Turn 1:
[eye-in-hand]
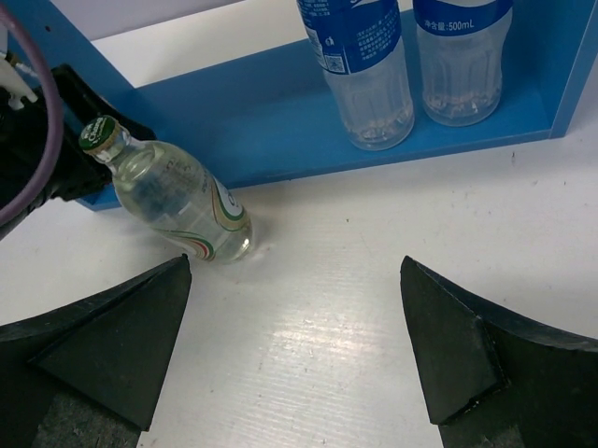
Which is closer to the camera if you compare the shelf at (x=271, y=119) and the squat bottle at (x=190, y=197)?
Between the shelf at (x=271, y=119) and the squat bottle at (x=190, y=197), the lens is nearest to the squat bottle.
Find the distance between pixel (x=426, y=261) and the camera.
Pixel (x=426, y=261) is at a depth of 290 mm.
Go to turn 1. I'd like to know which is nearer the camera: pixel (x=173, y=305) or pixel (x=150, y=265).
Comparing pixel (x=173, y=305) with pixel (x=150, y=265), the nearer to the camera is pixel (x=173, y=305).
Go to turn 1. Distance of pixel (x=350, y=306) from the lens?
Pixel (x=350, y=306) sits 295 mm from the camera.
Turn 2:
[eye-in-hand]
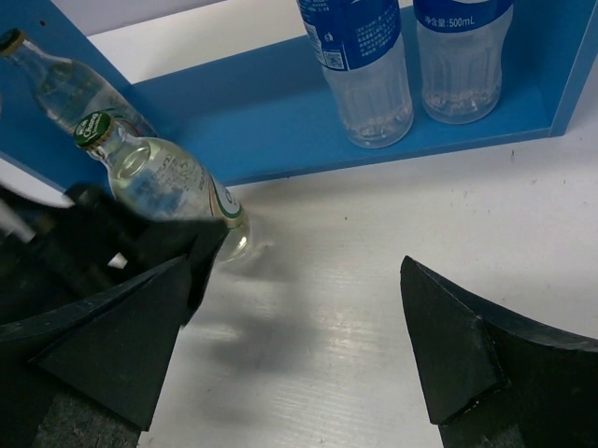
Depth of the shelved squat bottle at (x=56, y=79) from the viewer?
The camera is separated from the shelved squat bottle at (x=56, y=79) by 335 mm.
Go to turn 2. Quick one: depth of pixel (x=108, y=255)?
The image puts pixel (x=108, y=255) at a depth of 192 mm.
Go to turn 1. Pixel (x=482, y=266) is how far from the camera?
From the lens, pixel (x=482, y=266) is about 274 mm away.
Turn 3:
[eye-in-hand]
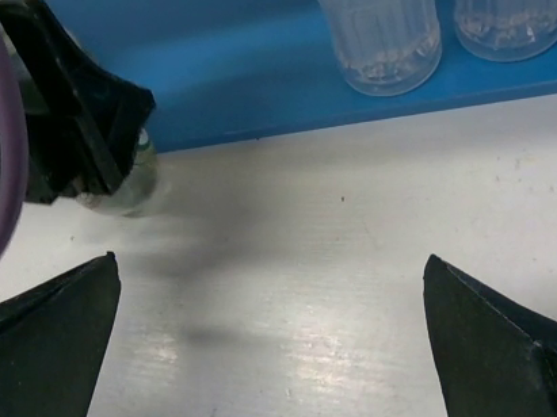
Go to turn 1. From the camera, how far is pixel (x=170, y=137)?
Looking through the camera, pixel (x=170, y=137) is about 457 mm away.
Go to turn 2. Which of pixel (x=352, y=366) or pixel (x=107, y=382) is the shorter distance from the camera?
Comparing how far pixel (x=352, y=366) and pixel (x=107, y=382) are from the camera, the nearer is pixel (x=107, y=382).
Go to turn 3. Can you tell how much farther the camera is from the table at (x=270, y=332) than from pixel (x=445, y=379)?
The table at (x=270, y=332) is more remote from the camera than pixel (x=445, y=379) by 177 mm.
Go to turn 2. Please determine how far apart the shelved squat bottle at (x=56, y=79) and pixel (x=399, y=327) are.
From the shelved squat bottle at (x=56, y=79) to pixel (x=399, y=327) it is 372 mm.
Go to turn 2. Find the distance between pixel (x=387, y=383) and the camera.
Looking through the camera, pixel (x=387, y=383) is about 259 mm away.
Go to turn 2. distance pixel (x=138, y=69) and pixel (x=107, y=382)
Pixel (x=107, y=382) lies at a distance from pixel (x=138, y=69) of about 581 mm.
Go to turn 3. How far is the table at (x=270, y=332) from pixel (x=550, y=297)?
Pixel (x=550, y=297) lies at a distance from the table at (x=270, y=332) of about 149 mm.
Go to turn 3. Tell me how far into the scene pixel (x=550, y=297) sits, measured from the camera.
Pixel (x=550, y=297) appears at a camera distance of 261 mm.
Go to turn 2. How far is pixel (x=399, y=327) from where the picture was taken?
The distance between the lens and pixel (x=399, y=327) is 273 mm.
